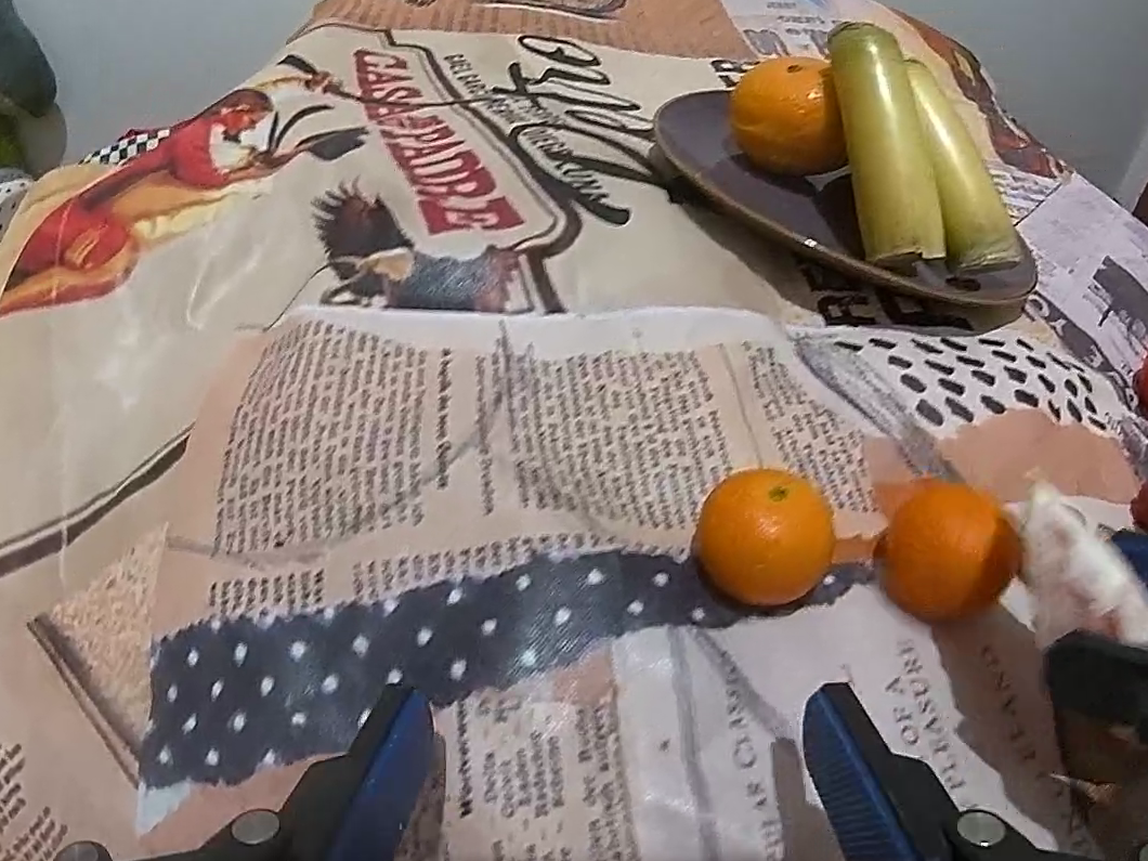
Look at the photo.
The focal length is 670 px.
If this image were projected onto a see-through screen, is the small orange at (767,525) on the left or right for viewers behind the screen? left
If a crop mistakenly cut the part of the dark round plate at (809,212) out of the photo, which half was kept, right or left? left
